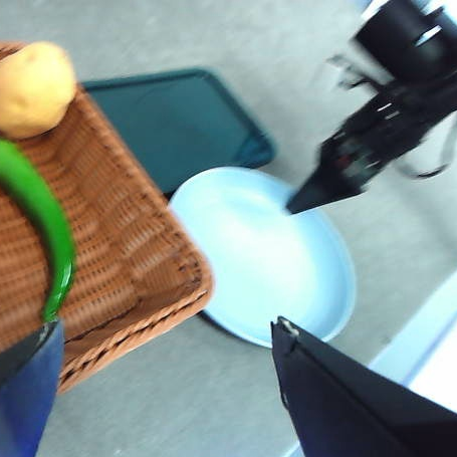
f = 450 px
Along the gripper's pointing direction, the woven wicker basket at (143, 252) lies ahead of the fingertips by 0.236 m.
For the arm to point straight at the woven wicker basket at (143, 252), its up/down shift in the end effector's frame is 0.069 m down.
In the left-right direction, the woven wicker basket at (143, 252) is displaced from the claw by 0.022 m left.
